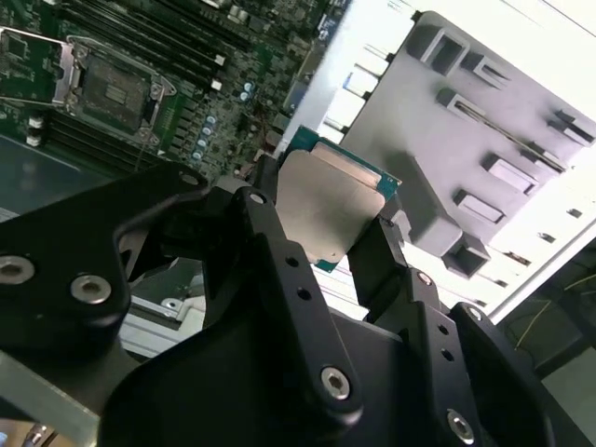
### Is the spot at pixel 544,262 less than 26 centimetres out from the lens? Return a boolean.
false

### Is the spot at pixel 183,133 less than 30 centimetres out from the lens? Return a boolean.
false

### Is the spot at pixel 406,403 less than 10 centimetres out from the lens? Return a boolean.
true

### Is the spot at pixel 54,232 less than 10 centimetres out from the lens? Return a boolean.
true

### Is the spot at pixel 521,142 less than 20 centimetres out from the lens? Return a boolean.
false

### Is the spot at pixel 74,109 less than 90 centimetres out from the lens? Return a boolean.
true

